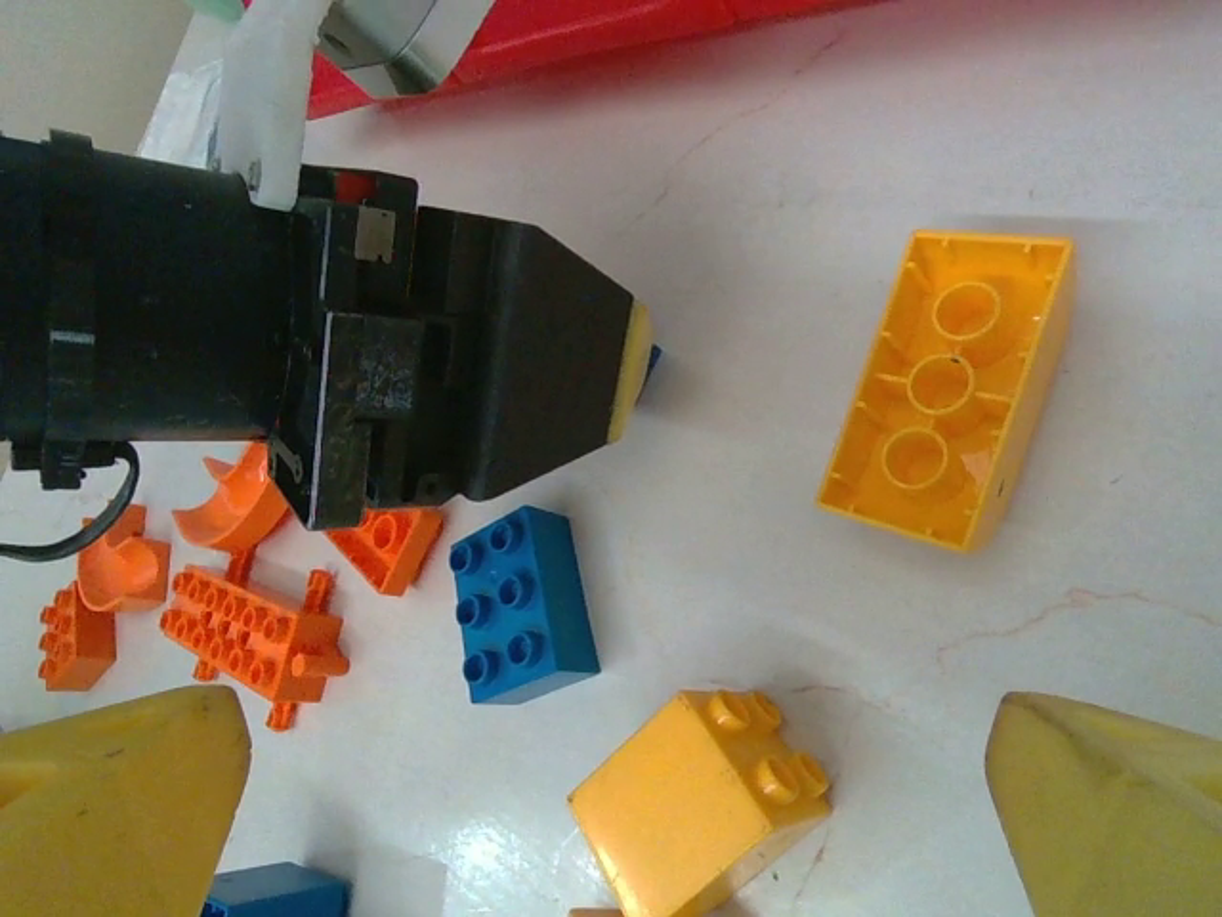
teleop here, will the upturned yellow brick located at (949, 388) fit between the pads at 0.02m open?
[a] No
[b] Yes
[a] No
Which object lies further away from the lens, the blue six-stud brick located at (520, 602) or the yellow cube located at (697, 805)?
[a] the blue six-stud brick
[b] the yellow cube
[a] the blue six-stud brick
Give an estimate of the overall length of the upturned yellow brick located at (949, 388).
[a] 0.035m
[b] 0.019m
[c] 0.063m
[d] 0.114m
[c] 0.063m
